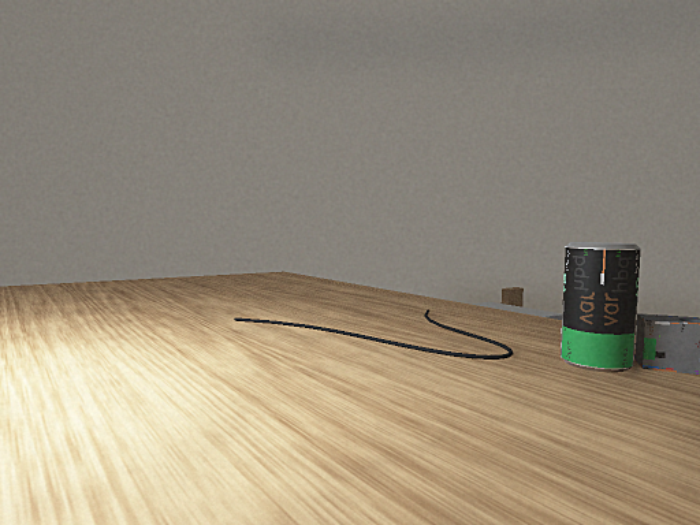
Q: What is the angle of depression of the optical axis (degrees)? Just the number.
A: 4
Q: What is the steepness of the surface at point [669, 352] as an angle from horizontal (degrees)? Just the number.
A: 90
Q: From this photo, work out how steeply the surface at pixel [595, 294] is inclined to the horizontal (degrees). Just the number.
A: 90
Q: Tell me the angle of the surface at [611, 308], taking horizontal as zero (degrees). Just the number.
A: 90
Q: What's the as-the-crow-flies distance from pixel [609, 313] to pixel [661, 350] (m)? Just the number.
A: 0.07
